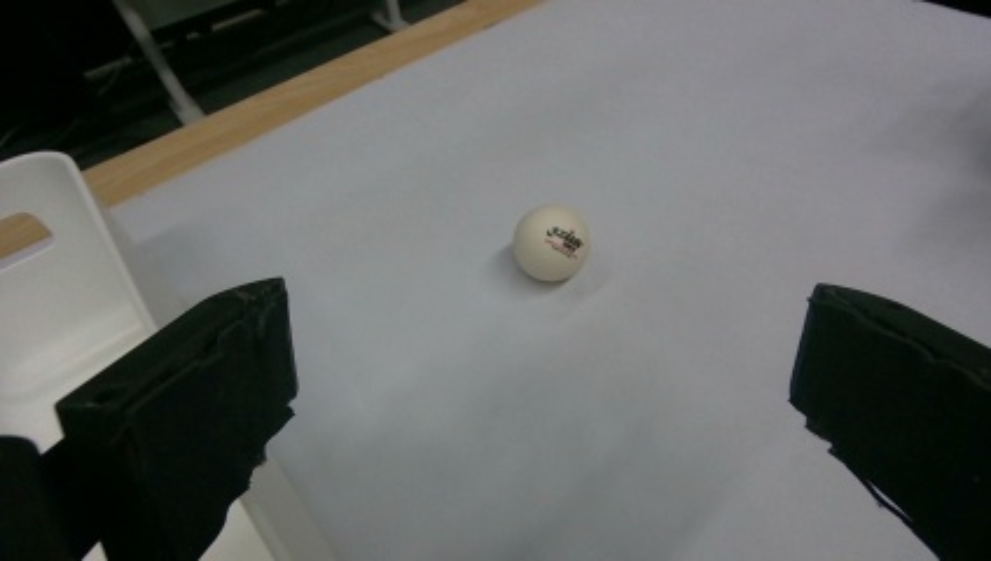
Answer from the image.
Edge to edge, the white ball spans 3.8 cm.
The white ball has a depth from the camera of 25.0 cm.
